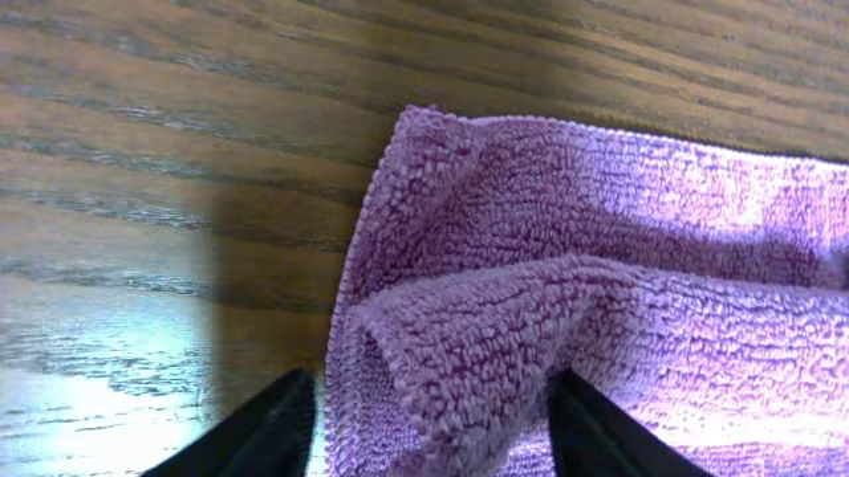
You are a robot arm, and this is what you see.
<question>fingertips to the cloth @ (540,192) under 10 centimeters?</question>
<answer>Yes</answer>
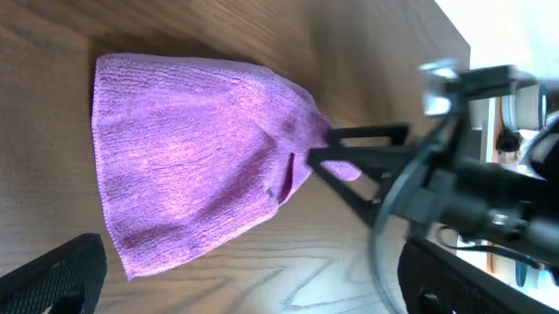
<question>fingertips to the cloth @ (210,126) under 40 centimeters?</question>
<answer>Yes</answer>
